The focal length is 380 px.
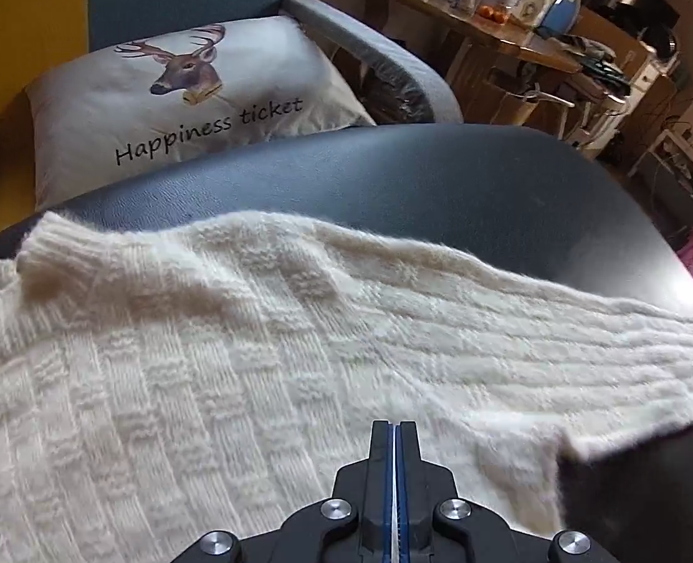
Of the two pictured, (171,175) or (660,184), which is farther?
(660,184)

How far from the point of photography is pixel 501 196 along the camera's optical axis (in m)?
0.31

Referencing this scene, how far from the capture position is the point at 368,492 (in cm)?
8.1

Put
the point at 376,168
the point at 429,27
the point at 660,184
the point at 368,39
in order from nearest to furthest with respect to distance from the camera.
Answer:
the point at 376,168, the point at 368,39, the point at 429,27, the point at 660,184

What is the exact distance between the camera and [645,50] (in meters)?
1.15

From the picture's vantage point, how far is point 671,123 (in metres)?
1.60

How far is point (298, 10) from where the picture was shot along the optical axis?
1.979ft

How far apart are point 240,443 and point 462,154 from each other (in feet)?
1.03

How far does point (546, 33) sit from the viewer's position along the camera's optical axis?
1.15m

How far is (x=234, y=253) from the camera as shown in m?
0.19

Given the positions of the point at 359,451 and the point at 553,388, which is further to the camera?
the point at 553,388

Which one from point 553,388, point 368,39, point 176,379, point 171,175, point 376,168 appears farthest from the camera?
point 368,39

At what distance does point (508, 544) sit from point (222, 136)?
55.3 cm

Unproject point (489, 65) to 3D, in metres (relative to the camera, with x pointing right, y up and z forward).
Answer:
(0.325, 0.539, 0.780)

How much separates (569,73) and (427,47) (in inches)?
19.80

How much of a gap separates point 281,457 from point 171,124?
0.47 m

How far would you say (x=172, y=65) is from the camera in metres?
0.45

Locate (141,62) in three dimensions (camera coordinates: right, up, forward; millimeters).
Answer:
(-305, 326, 434)

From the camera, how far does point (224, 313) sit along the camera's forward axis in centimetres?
17.3

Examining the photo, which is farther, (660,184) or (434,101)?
(660,184)

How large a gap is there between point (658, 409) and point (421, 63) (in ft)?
1.74

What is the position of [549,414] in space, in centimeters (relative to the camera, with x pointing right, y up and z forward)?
(10.9, -7.0, 17.6)

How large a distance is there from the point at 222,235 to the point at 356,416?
116mm
